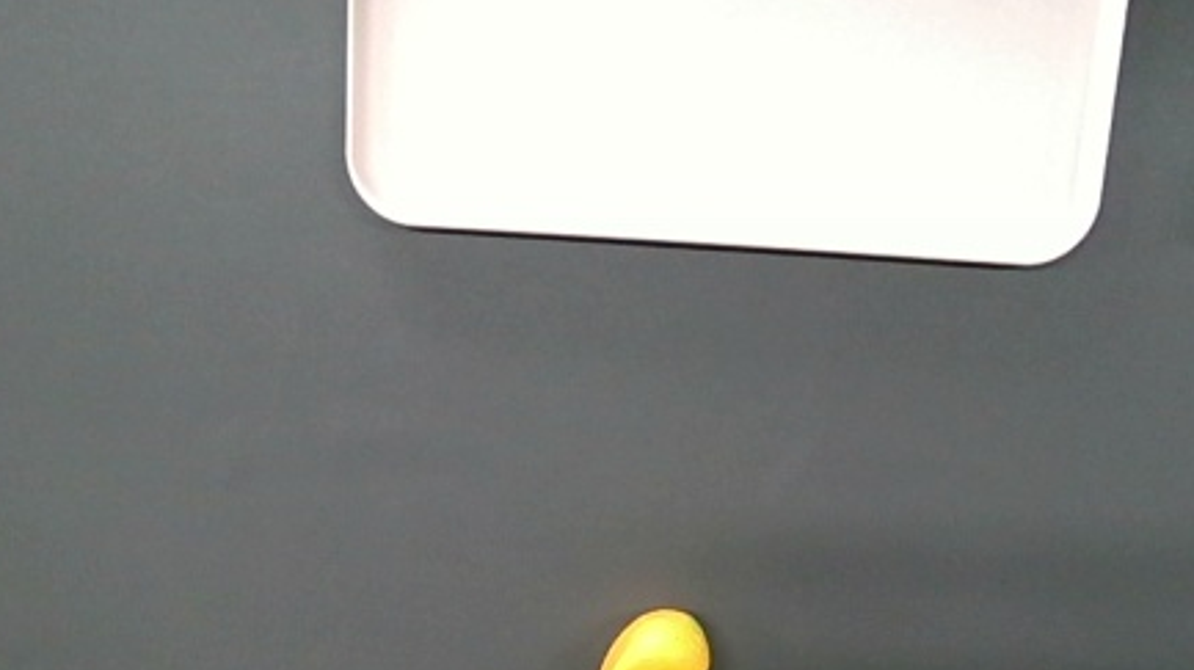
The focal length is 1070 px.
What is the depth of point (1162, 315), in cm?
54.6
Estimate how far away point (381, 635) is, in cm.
59.9
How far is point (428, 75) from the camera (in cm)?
53.1
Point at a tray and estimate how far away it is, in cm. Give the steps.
Location: (723, 20)
Opposite edges: (349, 26), (1124, 33)
Size in pixels = sqrt((1124 - 349)^2 + (33 - 26)^2) = 775 px
Actual size: about 37.9 cm
Depth = focal length * actual size / size in pixels = 1070 * 37.9 / 775 = 52.3 cm
